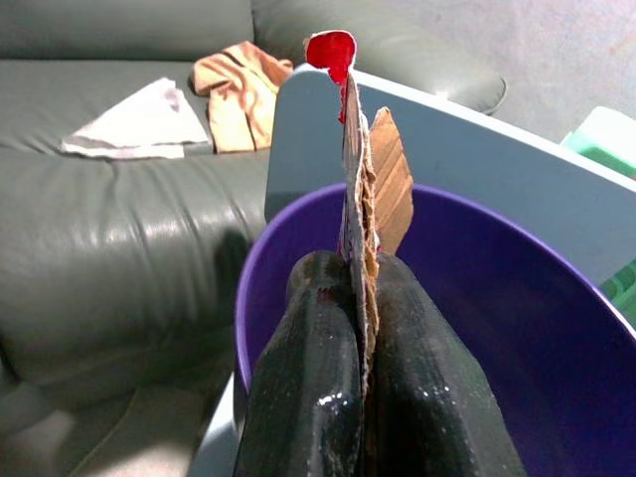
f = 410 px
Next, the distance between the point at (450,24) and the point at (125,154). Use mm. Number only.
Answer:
959
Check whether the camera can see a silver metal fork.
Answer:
No.
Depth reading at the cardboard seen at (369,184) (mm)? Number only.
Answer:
78
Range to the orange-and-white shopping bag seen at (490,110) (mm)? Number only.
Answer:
Orange-and-white shopping bag not visible.
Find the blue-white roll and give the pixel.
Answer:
Not visible.
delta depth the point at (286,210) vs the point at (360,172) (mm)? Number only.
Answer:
192
